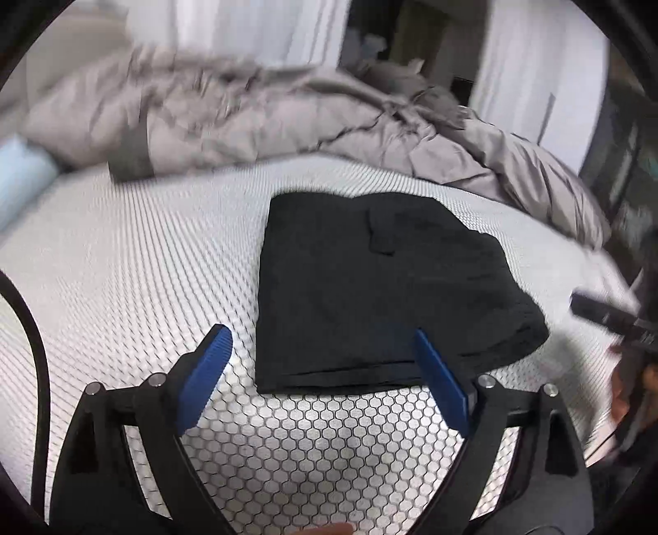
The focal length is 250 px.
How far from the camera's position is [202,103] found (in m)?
0.49

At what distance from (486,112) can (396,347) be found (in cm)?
205.8

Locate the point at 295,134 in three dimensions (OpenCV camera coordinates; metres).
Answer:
(-0.060, -0.287, 0.521)

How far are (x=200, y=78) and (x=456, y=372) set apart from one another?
0.76m

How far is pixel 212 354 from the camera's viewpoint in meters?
0.09

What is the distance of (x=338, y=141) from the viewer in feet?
1.79

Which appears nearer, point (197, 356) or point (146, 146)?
point (197, 356)

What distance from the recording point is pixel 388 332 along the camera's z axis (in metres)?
0.21

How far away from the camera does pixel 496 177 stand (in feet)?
1.82

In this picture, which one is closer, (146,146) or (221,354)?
(221,354)

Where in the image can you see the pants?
(370, 296)

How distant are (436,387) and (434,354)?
0.044ft

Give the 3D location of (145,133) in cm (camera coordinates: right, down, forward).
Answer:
(-38.2, -27.8, 40.1)

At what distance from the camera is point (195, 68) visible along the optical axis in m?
0.48

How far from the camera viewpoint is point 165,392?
2.38 inches

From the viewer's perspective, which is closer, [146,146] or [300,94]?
[146,146]

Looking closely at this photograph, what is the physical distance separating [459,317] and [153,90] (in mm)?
788

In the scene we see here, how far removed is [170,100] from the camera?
1.482 ft
